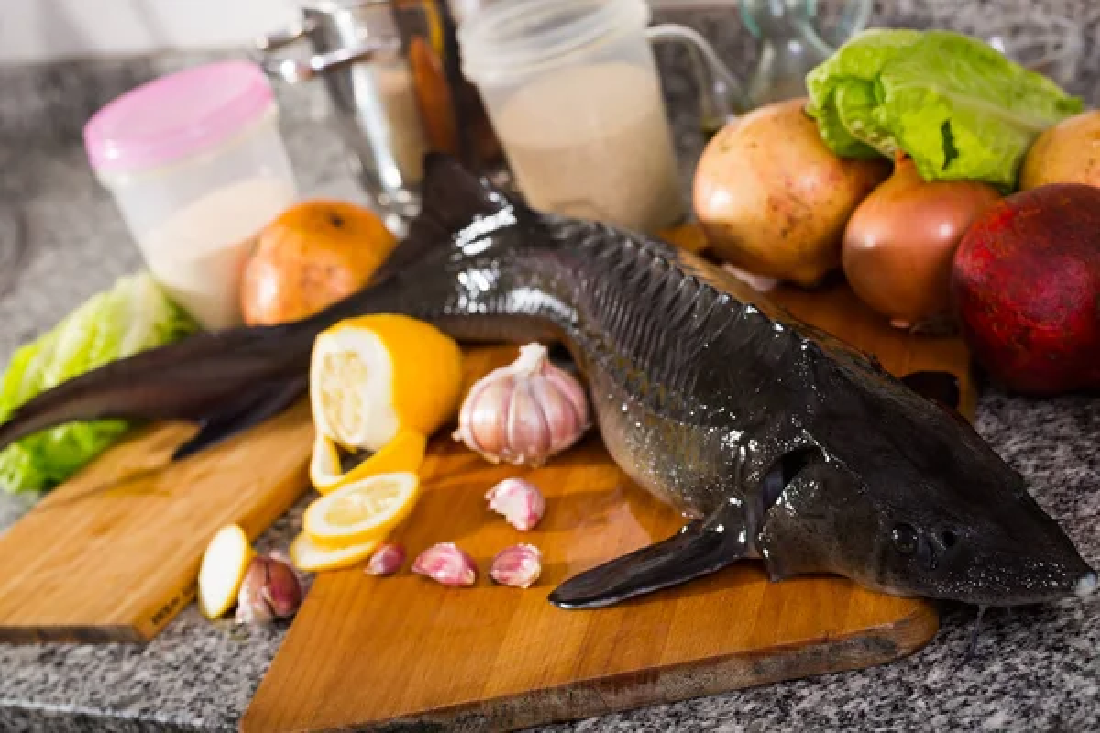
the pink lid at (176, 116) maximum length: 11 cm.
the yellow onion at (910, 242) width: 7 cm.
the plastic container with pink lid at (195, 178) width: 11 cm.
